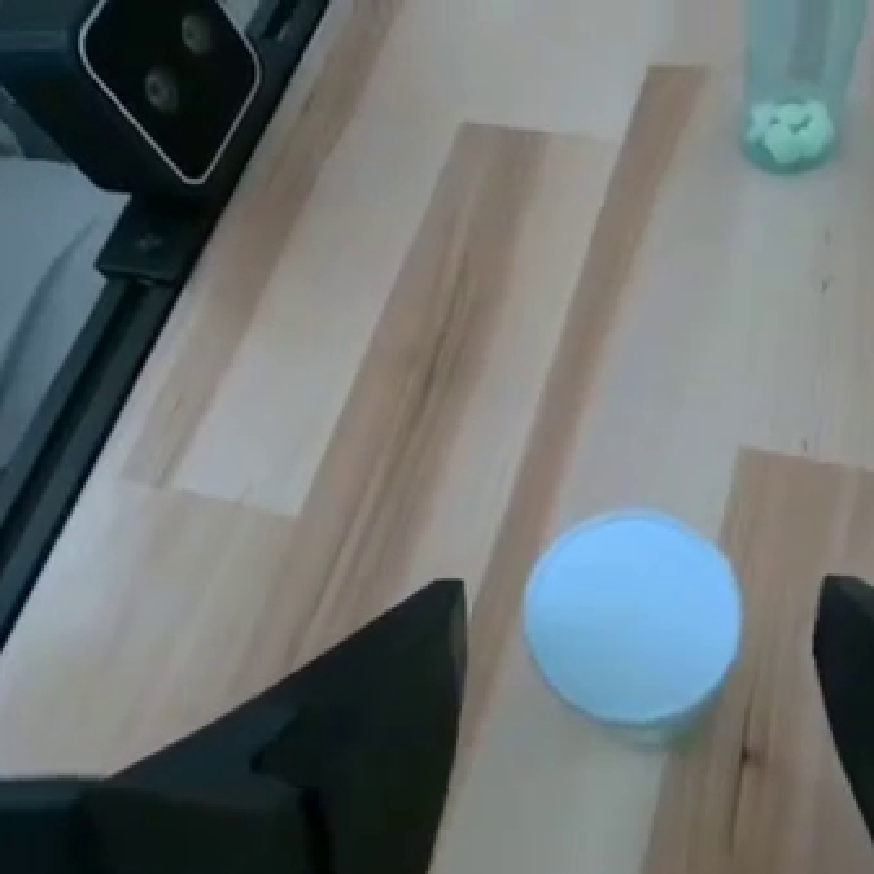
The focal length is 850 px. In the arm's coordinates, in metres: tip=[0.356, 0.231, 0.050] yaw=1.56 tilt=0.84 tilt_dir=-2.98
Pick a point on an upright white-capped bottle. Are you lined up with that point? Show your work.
Upright white-capped bottle: at (631, 615)
Going straight down, the gripper lands at: (647, 615)
Offset right in the image ≈ -0.001 m
Offset up in the image ≈ -0.003 m
Image right, in the arm's axes = (cos(yaw), sin(yaw)) = (cos(1.56), sin(1.56)) = (0.011, 1.000)
Image up, in the arm's axes = (-sin(yaw), cos(yaw)) = (-1.000, 0.011)
Move = offset right × image right + offset up × image up = -0.001 × (0.011, 1.000) + (-0.003) × (-1.000, 0.011) = (0.003, -0.001) m
New position = tip + move = (0.356, 0.231) + (0.003, -0.001) = (0.359, 0.230) m
Length of the move = √(0.003² + (-0.001)²) = 0.003 m
Lined up (within 0.02 m)? 0.003 < 0.02, so yes
